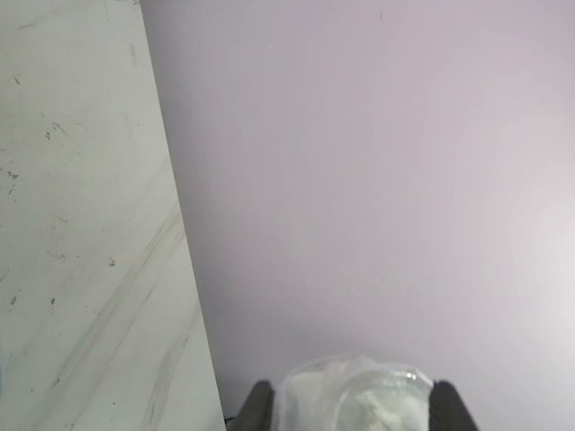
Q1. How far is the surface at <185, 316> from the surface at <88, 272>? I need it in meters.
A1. Around 0.21 m, point to point.

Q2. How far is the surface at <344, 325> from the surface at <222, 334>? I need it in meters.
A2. Around 0.21 m, point to point.

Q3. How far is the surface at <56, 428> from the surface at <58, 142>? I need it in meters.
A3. Around 0.25 m, point to point.

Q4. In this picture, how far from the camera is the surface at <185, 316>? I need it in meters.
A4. Around 0.68 m.

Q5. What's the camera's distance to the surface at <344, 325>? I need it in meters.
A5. About 0.76 m from the camera.

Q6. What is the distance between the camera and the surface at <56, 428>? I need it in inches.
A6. The surface at <56, 428> sits about 17 in away.

